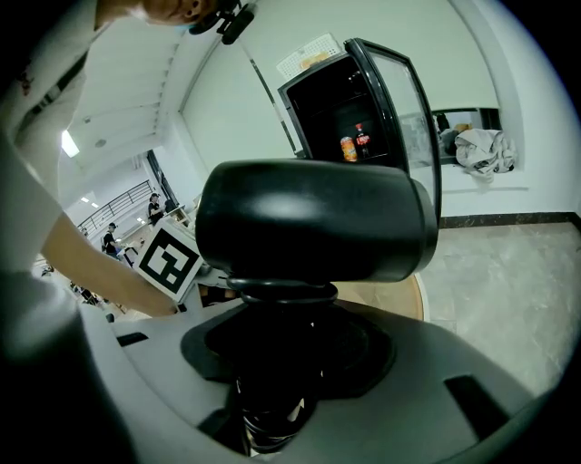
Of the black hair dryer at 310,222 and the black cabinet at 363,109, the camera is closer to the black hair dryer.
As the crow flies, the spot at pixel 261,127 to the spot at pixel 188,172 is 188 centimeters.
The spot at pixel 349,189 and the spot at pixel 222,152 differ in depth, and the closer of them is the spot at pixel 349,189.
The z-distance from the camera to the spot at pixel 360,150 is 57 centimeters.
